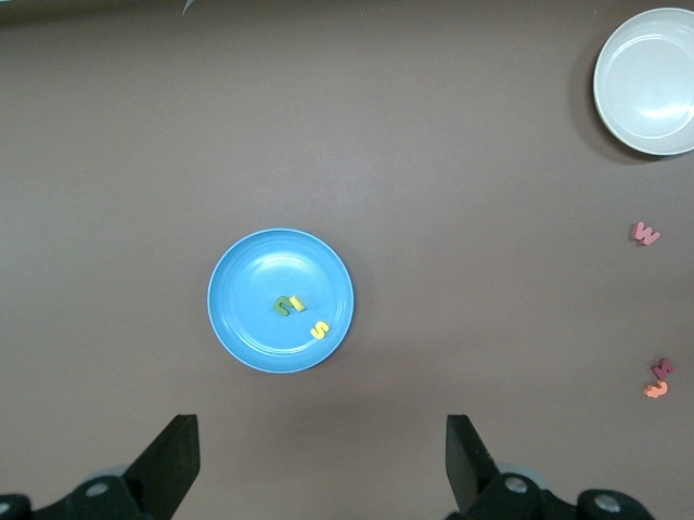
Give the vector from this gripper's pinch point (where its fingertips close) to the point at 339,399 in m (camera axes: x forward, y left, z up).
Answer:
(0.433, 0.005, -0.129)

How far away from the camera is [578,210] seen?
594 mm

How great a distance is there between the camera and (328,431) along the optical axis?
1.962ft

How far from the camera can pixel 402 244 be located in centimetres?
59.2

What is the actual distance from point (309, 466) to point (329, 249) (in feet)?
1.02

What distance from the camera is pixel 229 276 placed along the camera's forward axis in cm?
57.9

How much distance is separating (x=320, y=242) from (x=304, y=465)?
32.1cm

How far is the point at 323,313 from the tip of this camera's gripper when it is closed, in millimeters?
422

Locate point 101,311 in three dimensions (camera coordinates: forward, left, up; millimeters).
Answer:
(590, 352, -66)

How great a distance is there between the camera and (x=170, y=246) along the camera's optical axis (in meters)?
0.59

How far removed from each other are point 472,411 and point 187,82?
61.5 cm

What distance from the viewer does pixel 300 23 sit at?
1.912 ft

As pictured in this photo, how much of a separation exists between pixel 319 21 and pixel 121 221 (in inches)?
15.53

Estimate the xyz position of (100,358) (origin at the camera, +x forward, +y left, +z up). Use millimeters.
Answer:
(592, 355, -133)

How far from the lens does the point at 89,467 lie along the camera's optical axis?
1.953 ft

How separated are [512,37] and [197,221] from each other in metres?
0.51

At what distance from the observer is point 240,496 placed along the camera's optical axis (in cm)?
59.9

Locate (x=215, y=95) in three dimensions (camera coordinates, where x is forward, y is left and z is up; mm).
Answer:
(584, 189, 236)

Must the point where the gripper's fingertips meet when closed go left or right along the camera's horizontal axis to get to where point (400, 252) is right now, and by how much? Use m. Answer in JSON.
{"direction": "right", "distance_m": 0.081}

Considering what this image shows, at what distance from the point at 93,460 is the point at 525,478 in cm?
67.9

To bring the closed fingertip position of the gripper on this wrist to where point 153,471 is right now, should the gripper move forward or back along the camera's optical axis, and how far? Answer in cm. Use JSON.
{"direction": "back", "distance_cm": 4.8}

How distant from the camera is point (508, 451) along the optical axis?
0.60 meters
